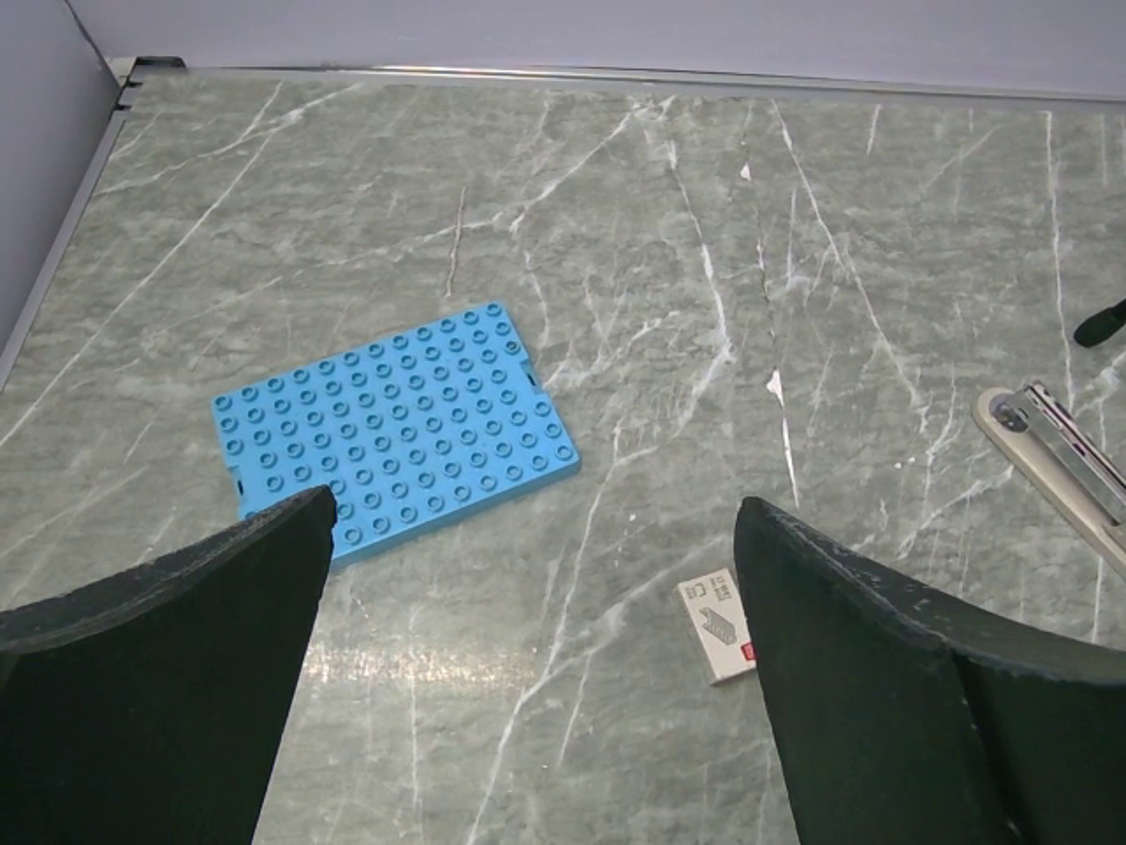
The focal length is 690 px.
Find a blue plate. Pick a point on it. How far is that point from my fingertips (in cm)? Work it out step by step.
Where the fingertips would meet: at (533, 508), depth ≈ 14.9 cm
Blue plate: at (402, 428), depth ≈ 41.1 cm
Forward = object depth - fingertip depth = 41.1 - 14.9 = 26.2 cm
Right of the fingertips ≈ -8.9 cm
Down from the fingertips ≈ -1.7 cm
Distance = √(forward² + right² + down²) = √(26.2² + (-8.9)² + (-1.7)²) = 27.7 cm
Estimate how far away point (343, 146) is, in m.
0.547
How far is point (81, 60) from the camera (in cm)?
56.9
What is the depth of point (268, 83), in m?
0.580
